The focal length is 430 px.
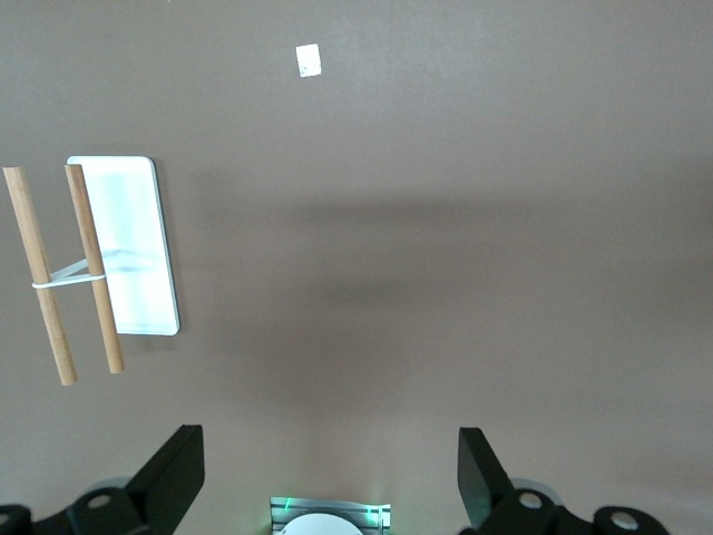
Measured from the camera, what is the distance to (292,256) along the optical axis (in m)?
0.544

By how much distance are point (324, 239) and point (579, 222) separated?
30.3 cm

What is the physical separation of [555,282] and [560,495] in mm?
344

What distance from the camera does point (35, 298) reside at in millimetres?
592

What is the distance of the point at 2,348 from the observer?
624mm

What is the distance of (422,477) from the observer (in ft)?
2.124

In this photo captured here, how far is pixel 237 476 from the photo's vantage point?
0.674 metres

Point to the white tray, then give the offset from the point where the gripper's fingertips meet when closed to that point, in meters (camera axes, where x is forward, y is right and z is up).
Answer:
[128,245], offset (0.387, -0.287, 0.096)

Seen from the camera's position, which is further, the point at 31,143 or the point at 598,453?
the point at 598,453

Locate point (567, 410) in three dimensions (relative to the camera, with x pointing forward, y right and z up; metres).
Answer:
(0.589, 0.285, -0.190)

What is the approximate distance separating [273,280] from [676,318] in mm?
508

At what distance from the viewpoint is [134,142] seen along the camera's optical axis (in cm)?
50.9

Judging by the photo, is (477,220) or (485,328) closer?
(477,220)

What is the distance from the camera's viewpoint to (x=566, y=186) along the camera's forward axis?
1.607 feet

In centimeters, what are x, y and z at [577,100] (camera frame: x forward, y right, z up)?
(45.9, 23.3, 18.4)

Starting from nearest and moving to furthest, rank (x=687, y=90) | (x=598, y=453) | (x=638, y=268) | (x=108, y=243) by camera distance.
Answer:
(x=687, y=90), (x=638, y=268), (x=108, y=243), (x=598, y=453)

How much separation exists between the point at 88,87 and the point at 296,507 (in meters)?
0.656

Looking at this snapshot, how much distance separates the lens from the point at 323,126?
48.8 cm
